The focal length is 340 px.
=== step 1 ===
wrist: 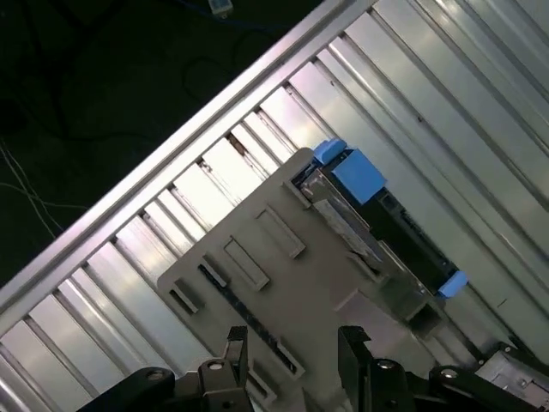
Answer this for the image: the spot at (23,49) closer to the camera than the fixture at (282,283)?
nope

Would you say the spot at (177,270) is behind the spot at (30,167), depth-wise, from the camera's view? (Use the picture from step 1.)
nope

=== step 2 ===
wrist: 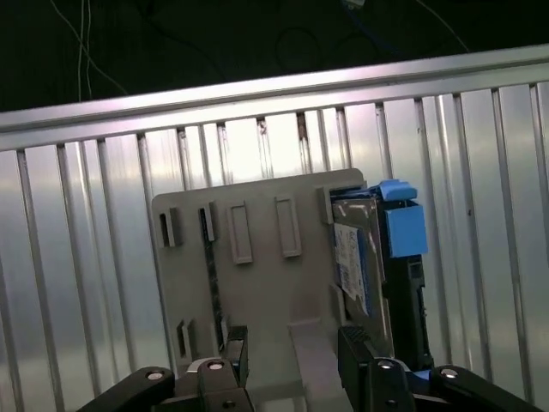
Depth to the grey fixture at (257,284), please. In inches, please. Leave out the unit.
13.1

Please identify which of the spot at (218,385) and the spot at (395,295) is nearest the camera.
spot at (218,385)

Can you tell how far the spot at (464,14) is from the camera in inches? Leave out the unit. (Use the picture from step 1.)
14.1

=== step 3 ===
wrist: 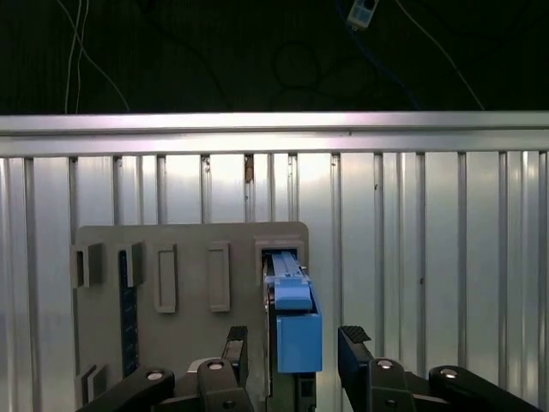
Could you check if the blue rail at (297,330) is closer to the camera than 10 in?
yep

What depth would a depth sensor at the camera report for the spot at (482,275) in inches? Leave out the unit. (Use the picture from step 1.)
13.8

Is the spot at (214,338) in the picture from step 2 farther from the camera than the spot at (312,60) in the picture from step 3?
nope

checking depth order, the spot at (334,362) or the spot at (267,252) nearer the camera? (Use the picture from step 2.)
spot at (334,362)

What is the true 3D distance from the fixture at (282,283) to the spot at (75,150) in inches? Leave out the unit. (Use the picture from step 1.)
44.7

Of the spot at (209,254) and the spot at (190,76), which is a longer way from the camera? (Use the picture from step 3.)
spot at (190,76)

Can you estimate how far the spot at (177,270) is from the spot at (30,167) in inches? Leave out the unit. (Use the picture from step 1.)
45.3

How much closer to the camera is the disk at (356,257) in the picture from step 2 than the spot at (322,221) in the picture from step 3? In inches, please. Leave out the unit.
3.0

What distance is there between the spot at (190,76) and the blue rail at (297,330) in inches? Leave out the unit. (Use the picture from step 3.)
44.0

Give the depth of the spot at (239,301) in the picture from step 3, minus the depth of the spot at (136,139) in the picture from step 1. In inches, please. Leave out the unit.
-34.8

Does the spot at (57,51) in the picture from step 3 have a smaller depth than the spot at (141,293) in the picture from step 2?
nope

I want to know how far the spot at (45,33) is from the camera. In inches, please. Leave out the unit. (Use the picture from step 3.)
43.7

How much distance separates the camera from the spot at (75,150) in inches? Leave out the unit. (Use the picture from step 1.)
46.7

